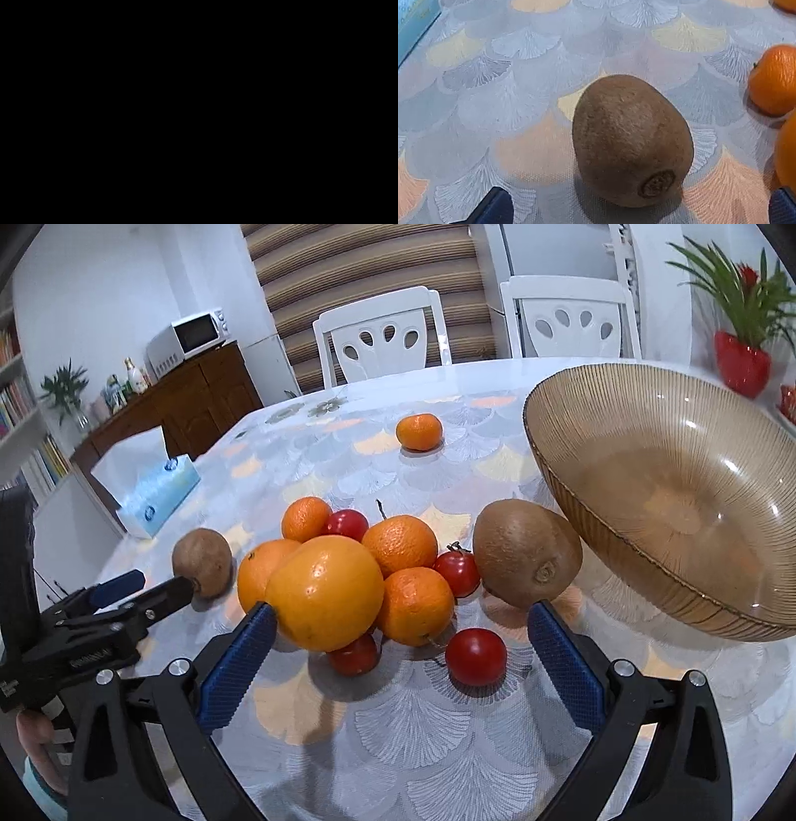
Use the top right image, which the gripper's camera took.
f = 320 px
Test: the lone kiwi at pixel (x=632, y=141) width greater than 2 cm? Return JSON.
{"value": true}
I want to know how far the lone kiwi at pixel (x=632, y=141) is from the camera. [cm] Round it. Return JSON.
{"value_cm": 11}
